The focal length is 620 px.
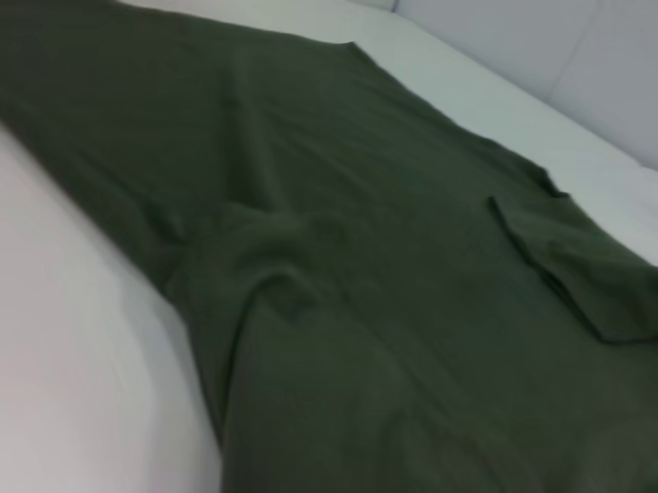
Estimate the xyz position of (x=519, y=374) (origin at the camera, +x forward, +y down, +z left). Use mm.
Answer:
(340, 67, -107)

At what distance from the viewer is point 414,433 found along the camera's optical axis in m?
0.272

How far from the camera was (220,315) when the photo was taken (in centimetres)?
28.1

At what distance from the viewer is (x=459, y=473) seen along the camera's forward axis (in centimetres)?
26.2

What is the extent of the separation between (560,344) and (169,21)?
0.511 metres

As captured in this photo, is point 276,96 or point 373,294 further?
point 276,96

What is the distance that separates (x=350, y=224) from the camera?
420mm

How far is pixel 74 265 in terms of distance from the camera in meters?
0.292

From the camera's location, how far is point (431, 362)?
1.055 ft

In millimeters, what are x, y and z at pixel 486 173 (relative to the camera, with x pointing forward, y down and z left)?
(601, -75, -157)

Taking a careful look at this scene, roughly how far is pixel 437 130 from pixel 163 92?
0.302 meters

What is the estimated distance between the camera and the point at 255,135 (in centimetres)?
48.6

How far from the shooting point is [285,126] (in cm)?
52.9

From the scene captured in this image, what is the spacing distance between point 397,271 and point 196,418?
0.181 metres

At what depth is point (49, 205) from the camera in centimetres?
32.4

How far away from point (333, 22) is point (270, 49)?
0.934ft

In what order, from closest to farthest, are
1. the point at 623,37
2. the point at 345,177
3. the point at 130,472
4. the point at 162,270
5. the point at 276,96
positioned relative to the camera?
the point at 130,472, the point at 162,270, the point at 345,177, the point at 276,96, the point at 623,37

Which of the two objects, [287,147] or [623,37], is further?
[623,37]

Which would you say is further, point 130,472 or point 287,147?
point 287,147

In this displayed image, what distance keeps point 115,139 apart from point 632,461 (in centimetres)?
34.9

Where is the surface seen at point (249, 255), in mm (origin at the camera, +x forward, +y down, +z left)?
(333, 2, 39)

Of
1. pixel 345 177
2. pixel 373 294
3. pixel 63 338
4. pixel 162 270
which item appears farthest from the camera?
pixel 345 177

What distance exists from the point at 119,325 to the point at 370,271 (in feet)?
0.521
